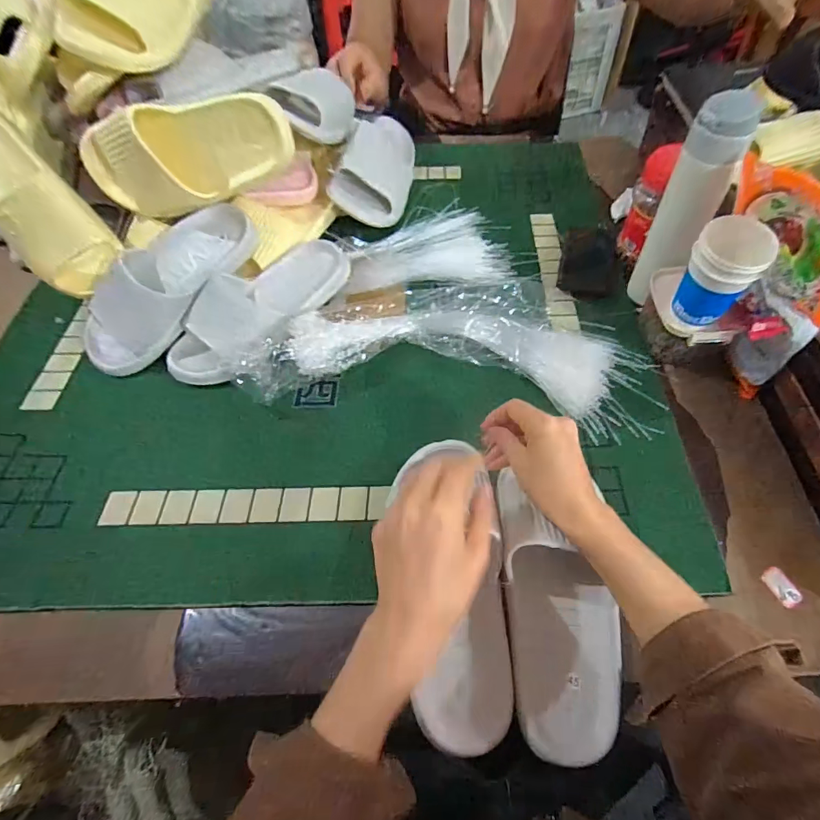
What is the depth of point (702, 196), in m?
0.48
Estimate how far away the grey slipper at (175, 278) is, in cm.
53.3
